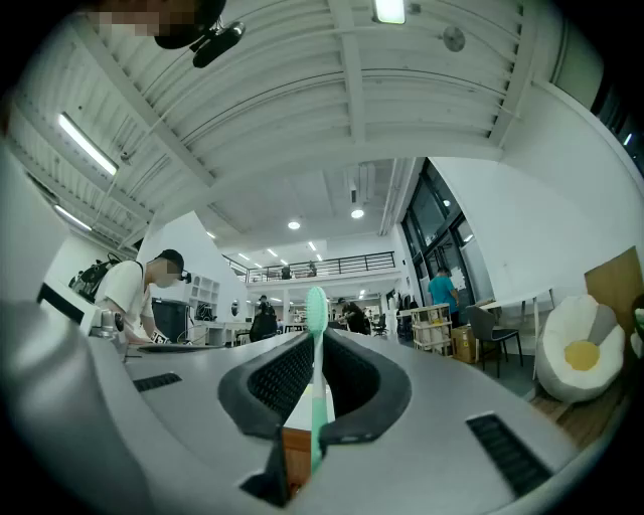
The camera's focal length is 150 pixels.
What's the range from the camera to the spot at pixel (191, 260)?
Along the camera's viewing axis, the spot at pixel (191, 260) is 3.11 metres out.
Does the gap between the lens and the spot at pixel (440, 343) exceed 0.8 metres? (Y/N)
Y
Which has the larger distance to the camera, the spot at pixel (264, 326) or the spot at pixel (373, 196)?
Comparing how far the spot at pixel (264, 326) and the spot at pixel (373, 196) are from the camera, the farther is the spot at pixel (373, 196).
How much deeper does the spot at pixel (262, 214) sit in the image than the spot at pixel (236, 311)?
The front-to-back separation from the spot at pixel (236, 311) back to the spot at pixel (262, 214) is 1.91 metres.
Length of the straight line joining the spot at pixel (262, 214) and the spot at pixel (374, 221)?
The spot at pixel (262, 214) and the spot at pixel (374, 221) sit about 5.20 metres from each other.
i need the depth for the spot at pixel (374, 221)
Seen from the camera, the spot at pixel (374, 221) lies at a depth of 6.69 metres.
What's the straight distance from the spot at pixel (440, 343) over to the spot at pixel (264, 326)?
The estimated distance from the spot at pixel (264, 326) to the spot at pixel (440, 343) is 2.93 metres.
